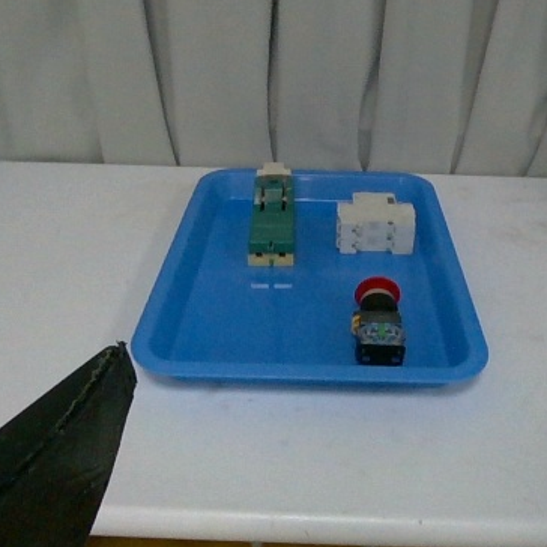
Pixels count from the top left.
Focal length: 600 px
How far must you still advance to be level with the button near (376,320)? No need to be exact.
0.29 m.

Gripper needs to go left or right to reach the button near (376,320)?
Right.

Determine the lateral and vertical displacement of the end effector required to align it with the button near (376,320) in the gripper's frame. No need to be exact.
Right 0.04 m / down 0.23 m.

